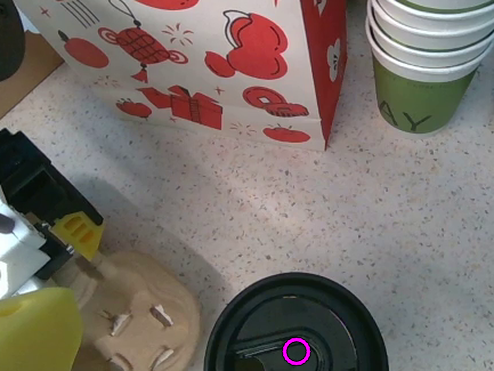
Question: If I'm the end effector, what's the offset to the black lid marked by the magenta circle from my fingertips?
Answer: 0.003 meters right, 0.106 meters down, 0.075 meters forward

